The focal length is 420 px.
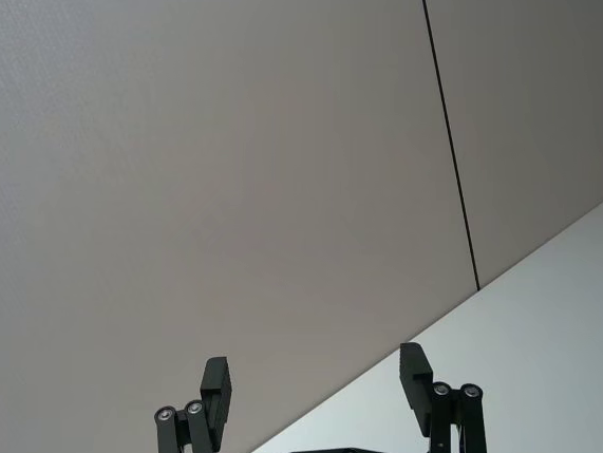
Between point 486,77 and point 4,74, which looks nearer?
point 4,74

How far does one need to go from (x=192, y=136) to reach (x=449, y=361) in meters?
0.313

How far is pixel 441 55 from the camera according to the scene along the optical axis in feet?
1.411

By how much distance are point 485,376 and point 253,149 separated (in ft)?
0.940

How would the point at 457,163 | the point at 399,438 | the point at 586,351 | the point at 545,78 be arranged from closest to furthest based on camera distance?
1. the point at 399,438
2. the point at 586,351
3. the point at 457,163
4. the point at 545,78

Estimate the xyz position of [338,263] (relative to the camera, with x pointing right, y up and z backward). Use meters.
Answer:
(0.035, -0.035, -0.391)

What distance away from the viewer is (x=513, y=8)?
476 millimetres

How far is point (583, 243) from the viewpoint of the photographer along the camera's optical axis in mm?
533

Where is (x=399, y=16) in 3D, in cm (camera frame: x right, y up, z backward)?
(9.5, 20.3, -40.0)

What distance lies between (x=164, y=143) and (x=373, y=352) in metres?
0.282

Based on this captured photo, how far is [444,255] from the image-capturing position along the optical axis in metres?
0.461

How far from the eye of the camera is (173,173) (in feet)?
1.013

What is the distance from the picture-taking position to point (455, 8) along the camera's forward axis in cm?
43.3

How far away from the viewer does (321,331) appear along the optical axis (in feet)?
1.270

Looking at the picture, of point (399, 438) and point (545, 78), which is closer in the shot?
point (399, 438)

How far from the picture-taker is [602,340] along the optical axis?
0.377 m

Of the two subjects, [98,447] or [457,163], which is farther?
[457,163]

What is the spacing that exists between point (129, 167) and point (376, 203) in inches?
8.93

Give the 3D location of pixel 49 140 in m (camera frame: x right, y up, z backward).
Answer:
(-0.164, 0.056, -0.267)

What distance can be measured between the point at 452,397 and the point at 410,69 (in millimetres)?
344

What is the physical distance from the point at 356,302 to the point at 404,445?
12.9cm

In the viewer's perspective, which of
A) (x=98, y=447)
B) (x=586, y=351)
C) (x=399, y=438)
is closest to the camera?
(x=98, y=447)

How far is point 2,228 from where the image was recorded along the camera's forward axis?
10.15 inches
